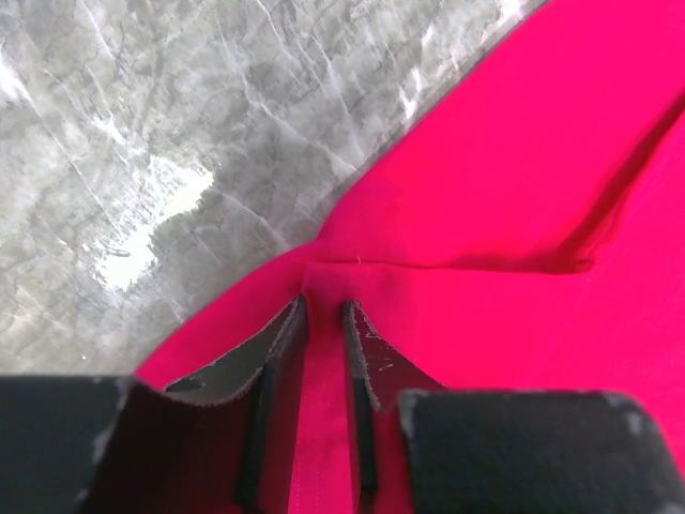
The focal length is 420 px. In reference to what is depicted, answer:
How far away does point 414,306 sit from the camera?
16.1 cm

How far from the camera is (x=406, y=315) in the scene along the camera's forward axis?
161 mm

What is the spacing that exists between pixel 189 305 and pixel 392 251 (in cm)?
7.7

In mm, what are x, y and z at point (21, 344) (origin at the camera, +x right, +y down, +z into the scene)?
(-111, 29, 144)

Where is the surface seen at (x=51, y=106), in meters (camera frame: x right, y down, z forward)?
(-0.091, -0.048, 0.130)

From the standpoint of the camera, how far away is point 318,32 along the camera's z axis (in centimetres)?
14.1

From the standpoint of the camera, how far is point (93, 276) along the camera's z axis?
0.473 feet

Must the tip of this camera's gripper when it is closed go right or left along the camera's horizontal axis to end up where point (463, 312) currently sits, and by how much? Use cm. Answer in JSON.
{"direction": "right", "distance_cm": 5.4}

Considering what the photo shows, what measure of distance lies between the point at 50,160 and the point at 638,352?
0.848 ft

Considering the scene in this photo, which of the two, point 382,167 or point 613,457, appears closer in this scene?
point 613,457

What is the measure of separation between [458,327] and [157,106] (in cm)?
13.5

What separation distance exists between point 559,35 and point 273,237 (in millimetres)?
127

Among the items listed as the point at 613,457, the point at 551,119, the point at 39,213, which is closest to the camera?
the point at 613,457

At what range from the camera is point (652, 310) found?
0.196 meters

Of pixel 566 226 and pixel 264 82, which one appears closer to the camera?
pixel 264 82

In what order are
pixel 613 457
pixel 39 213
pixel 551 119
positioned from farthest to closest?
pixel 551 119, pixel 39 213, pixel 613 457

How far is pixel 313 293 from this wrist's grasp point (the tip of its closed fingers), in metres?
0.008

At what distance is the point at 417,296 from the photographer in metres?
0.161

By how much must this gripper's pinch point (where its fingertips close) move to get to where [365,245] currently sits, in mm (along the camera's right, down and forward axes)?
(15, -23, 5)

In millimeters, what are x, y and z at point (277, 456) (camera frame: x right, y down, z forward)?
(-13, 39, 83)

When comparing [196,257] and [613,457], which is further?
[196,257]

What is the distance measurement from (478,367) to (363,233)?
0.251ft

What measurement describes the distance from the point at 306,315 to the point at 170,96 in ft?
0.276

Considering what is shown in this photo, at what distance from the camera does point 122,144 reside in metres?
0.137

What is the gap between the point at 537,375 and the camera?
18.8 cm

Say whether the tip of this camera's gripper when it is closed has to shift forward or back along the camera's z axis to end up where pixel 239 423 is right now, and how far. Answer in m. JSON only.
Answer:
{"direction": "back", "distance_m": 0.097}

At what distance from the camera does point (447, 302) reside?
16.3cm
